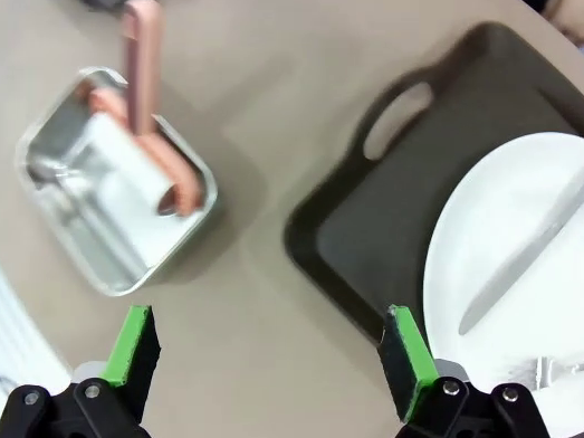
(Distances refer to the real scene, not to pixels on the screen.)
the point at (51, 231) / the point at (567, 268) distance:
19.2 inches
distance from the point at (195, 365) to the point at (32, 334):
14.3 inches
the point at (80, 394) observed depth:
3.3 inches
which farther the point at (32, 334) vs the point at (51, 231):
the point at (32, 334)
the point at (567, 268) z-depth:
11.4 inches
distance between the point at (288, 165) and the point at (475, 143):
6.5 inches
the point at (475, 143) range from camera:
12.7 inches
